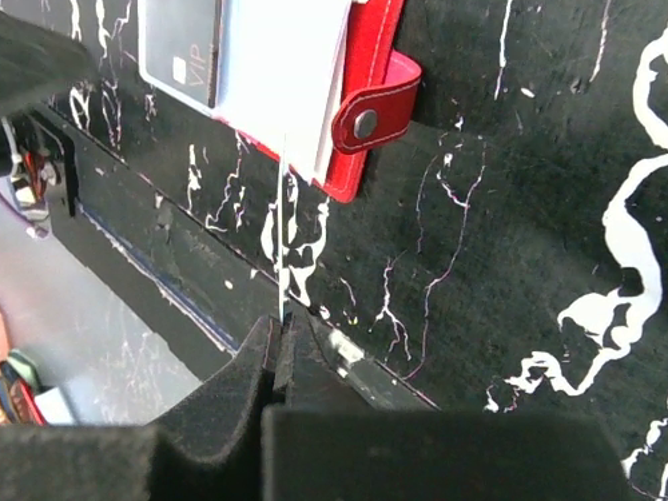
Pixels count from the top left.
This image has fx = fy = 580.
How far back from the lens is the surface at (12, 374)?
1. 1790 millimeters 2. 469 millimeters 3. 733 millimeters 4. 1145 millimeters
3

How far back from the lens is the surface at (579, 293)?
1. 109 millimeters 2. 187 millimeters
2

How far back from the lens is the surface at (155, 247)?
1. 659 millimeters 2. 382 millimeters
2

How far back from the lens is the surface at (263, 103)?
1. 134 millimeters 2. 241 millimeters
2

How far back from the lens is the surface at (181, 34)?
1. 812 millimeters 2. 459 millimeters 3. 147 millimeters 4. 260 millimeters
4

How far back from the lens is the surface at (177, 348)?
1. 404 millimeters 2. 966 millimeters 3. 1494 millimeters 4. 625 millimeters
1

